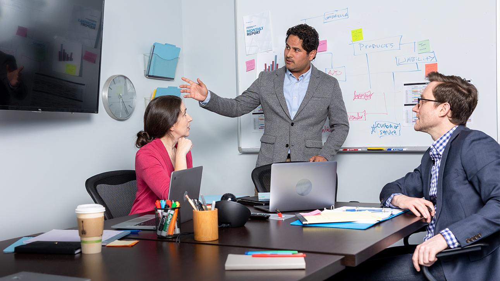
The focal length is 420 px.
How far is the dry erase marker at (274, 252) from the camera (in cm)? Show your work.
Edge pixels: (245, 252), (297, 252)
Real size across the line of sight ≈ 13.6 cm
Size in the image = 297 − 245 = 52 px
Distance from the camera = focal length × real size / size in the image = 420 × 13.6 / 52 = 109.8 cm
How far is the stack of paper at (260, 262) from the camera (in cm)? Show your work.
Edge pixels: (225, 261), (305, 261)
Real size across the line of sight ≈ 18.5 cm
Size in the image = 305 − 225 = 80 px
Distance from the camera = focal length × real size / size in the image = 420 × 18.5 / 80 = 97.1 cm
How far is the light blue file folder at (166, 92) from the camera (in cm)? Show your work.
Edge pixels: (155, 93), (180, 92)
Real size across the line of sight ≈ 22.5 cm
Size in the image = √((180 − 155)² + (93 − 92)²) = 25 px
Distance from the camera = focal length × real size / size in the image = 420 × 22.5 / 25 = 378.0 cm
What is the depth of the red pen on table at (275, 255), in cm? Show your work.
Edge pixels: (251, 255), (305, 254)
Real size across the line of sight ≈ 13.6 cm
Size in the image = √((305 − 251)² + (255 − 254)²) = 54 px
Distance from the camera = focal length × real size / size in the image = 420 × 13.6 / 54 = 105.8 cm
